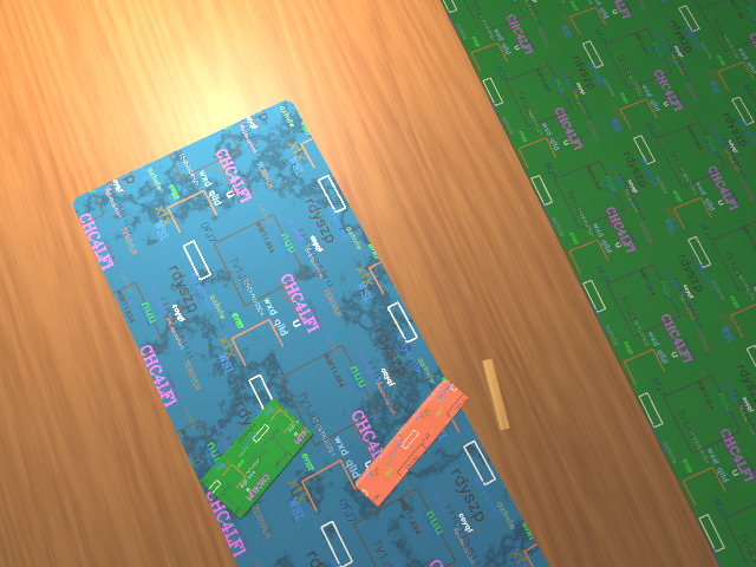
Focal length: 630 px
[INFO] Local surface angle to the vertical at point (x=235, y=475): 90 deg
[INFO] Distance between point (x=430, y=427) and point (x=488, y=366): 98 mm
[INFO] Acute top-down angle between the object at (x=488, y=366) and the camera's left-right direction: 78 deg
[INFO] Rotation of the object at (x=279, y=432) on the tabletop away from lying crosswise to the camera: 50 deg
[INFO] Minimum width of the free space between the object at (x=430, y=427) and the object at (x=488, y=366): 30 mm
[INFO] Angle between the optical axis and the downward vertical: 13 deg
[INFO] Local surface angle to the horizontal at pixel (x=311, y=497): 0 deg
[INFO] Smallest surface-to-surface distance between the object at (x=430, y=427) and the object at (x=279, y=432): 59 mm
